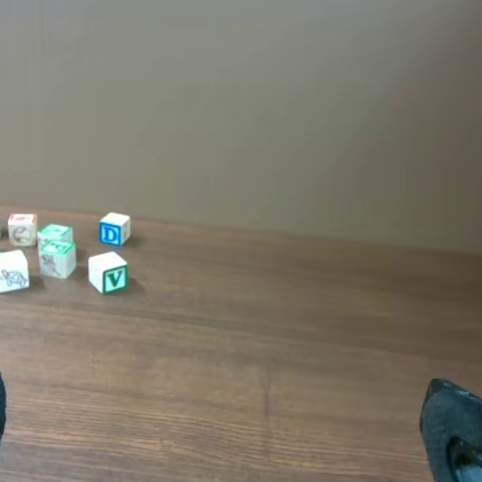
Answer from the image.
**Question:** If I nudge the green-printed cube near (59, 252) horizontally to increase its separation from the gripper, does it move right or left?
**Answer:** Left.

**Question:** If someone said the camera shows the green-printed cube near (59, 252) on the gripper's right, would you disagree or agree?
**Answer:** Disagree.

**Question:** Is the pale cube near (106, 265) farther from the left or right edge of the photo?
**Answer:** Right.

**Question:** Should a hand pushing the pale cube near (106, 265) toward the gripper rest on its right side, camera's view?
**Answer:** No.

